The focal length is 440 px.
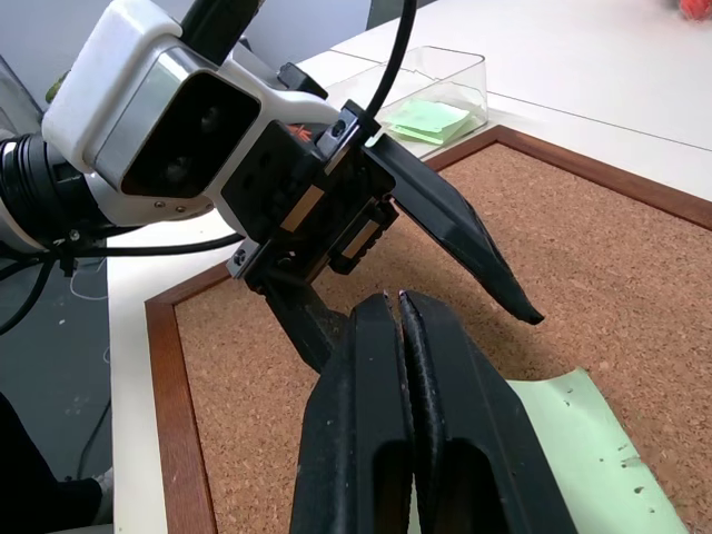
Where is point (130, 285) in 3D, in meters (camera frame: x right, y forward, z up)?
(-0.161, 0.320, -0.013)

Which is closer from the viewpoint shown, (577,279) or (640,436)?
(640,436)

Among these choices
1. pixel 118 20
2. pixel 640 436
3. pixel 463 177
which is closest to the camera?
pixel 118 20

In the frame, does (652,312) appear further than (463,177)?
No

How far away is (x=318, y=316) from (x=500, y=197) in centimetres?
16.9

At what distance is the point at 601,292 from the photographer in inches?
7.78

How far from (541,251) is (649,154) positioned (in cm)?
13.4

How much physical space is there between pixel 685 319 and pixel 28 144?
295mm

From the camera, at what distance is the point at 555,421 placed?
0.158 metres

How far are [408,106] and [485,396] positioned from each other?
0.324 metres

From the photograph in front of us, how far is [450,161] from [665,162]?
13.5cm

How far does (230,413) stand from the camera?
0.203m

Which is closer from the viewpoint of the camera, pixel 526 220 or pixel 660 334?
pixel 660 334

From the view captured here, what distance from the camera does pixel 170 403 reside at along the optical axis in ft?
0.712

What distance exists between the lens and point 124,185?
11.5 centimetres

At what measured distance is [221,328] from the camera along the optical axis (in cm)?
25.0

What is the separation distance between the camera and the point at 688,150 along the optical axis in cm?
27.9

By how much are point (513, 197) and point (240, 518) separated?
22.4cm

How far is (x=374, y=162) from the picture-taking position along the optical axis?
0.155 metres

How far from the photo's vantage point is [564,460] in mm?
148

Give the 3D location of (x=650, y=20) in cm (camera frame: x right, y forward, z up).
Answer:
(31.1, 45.1, 25.6)

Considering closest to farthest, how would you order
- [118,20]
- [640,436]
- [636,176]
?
1. [118,20]
2. [640,436]
3. [636,176]

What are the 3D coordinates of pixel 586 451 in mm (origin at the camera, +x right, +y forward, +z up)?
(81, 148, -63)
